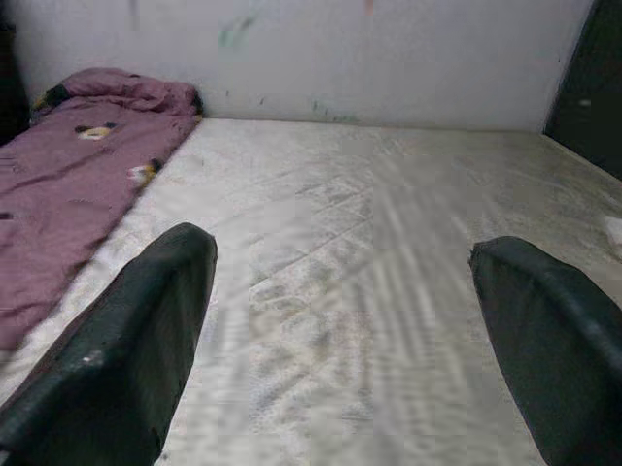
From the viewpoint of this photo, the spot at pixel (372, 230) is 82.6 cm away.
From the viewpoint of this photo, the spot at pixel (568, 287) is 7.1 cm away.
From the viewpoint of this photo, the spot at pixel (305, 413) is 47.3 cm away.
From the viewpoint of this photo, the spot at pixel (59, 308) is 60.1 cm away.
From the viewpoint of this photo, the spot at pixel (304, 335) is 57.6 cm away.
